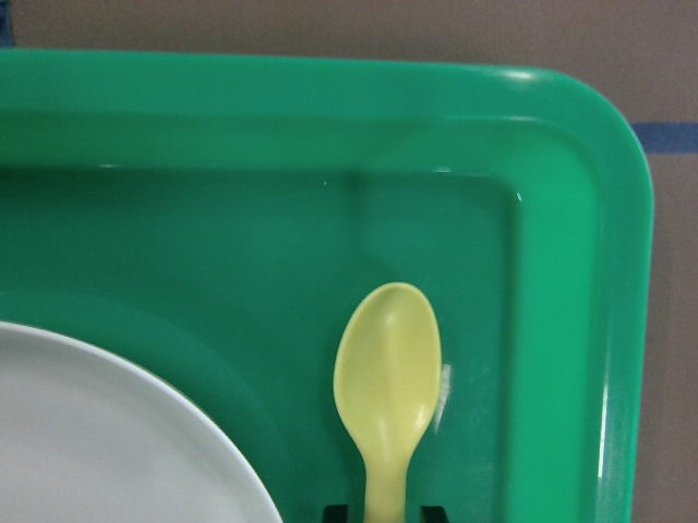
Q: Tell me the distance from the viewpoint to the spot at (76,369).
Options: 14 centimetres | 27 centimetres
A: 14 centimetres
Q: Tell me the distance from the viewpoint to the spot at (396,288).
Options: 5 centimetres | 9 centimetres | 25 centimetres | 15 centimetres
A: 15 centimetres
Q: Tell me the distance from the viewpoint to the spot at (562,362).
Options: 98 centimetres | 29 centimetres | 54 centimetres | 16 centimetres
A: 16 centimetres
Q: Tell me the distance from the viewpoint to the spot at (161,287).
Options: 8 centimetres | 15 centimetres | 4 centimetres | 30 centimetres
A: 15 centimetres
Q: Tell me the distance from the viewpoint to the spot at (661,26).
Options: 29 centimetres | 16 centimetres
A: 16 centimetres
Q: Tell me the distance from the viewpoint to the spot at (108,62).
Options: 51 centimetres | 5 centimetres | 24 centimetres | 11 centimetres
A: 11 centimetres
